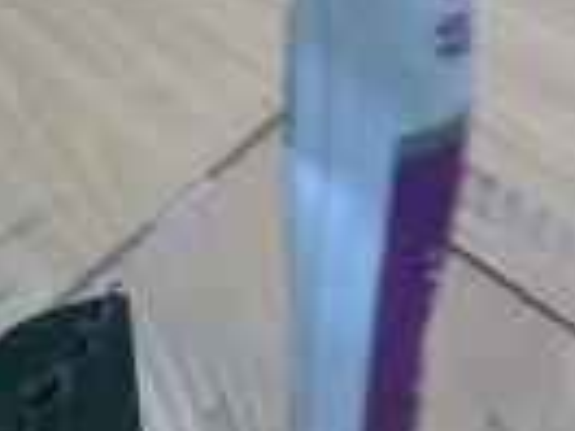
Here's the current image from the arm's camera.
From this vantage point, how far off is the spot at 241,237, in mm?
Around 192 mm.

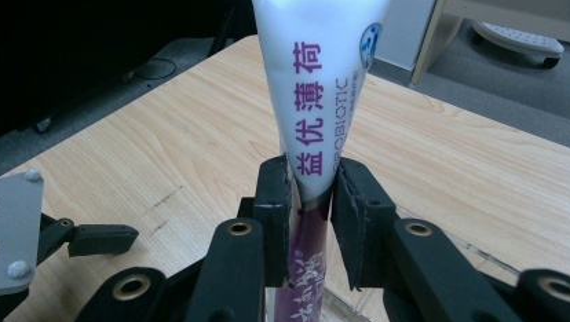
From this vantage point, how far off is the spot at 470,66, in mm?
Around 1440 mm.

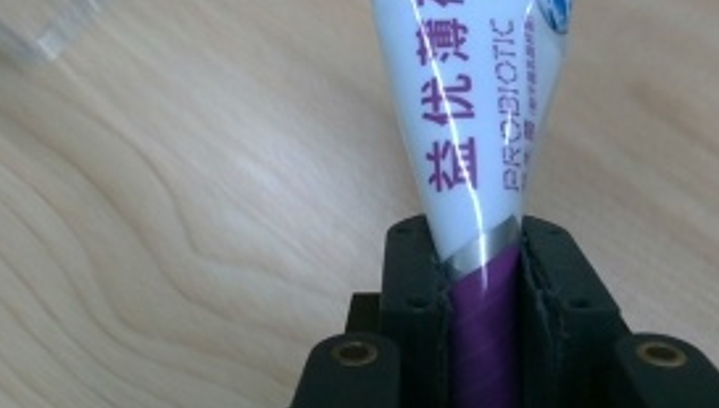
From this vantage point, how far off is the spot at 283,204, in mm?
Around 160 mm.

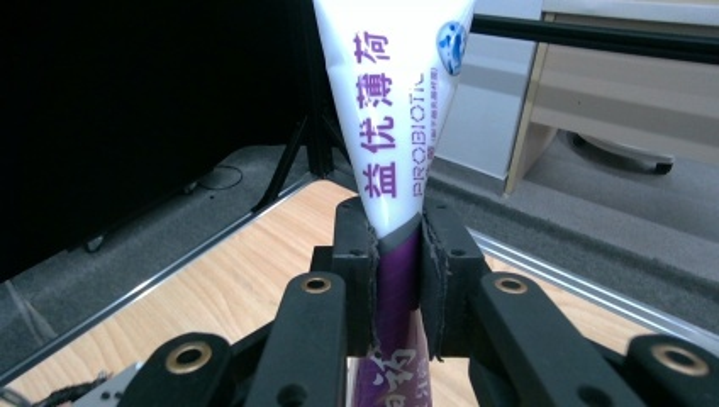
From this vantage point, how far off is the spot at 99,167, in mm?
Around 1302 mm.

